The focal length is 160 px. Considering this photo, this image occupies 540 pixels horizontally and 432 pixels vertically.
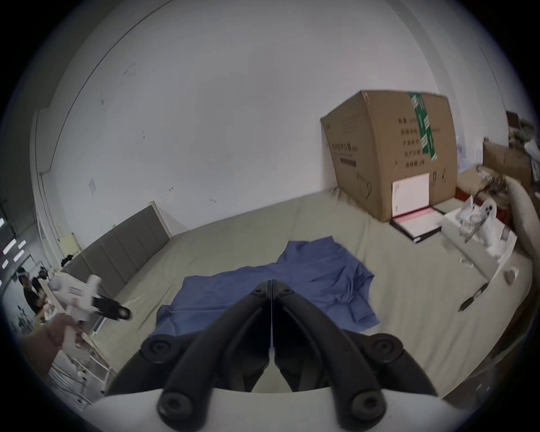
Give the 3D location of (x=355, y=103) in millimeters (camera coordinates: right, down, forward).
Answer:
(310, -408, 429)

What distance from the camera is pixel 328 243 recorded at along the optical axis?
0.510 m

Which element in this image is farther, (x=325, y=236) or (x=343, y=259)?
(x=325, y=236)

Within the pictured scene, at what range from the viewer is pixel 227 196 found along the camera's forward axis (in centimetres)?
116.7

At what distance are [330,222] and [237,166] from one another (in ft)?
2.440

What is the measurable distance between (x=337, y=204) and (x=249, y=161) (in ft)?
2.123

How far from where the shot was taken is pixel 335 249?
0.481 m

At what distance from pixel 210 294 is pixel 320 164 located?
1.000m

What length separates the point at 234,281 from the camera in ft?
1.688

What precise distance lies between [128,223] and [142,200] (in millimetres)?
422

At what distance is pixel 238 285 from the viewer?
1.611 ft

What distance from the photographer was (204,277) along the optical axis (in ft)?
1.908

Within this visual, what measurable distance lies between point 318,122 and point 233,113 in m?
0.577

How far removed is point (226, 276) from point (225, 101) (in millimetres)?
1077

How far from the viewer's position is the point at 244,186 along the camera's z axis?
1.129m

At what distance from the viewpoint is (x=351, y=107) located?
18.50 inches

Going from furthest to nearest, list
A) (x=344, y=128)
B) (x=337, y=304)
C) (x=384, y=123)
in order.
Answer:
(x=344, y=128), (x=384, y=123), (x=337, y=304)

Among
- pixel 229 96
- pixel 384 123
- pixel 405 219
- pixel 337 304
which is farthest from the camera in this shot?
pixel 229 96

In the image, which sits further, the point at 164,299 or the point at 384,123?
the point at 164,299

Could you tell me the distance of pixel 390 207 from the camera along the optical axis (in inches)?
19.62

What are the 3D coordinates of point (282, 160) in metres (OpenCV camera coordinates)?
(0.086, -0.380, 1.041)

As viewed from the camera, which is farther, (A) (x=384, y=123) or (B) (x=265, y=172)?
(B) (x=265, y=172)

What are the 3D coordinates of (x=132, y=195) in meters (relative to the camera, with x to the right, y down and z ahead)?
(-1.386, -0.212, 1.213)
